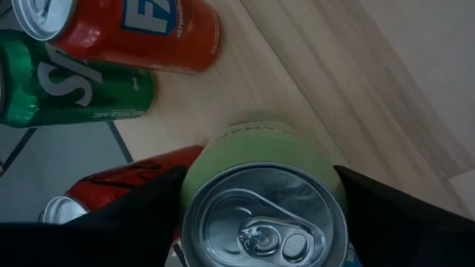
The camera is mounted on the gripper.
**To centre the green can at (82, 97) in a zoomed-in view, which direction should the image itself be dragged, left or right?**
right

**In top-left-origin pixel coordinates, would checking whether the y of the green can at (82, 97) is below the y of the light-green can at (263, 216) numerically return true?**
yes

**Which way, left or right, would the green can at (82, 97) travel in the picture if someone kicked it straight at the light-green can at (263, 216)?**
right

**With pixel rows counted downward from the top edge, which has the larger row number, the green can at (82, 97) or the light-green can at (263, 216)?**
the light-green can

